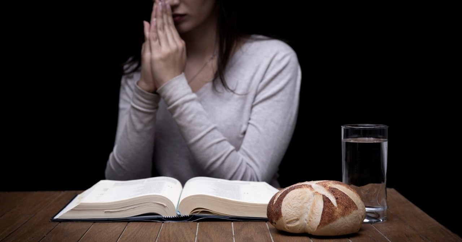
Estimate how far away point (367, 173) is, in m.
0.89
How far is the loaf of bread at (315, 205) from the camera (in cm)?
80.8
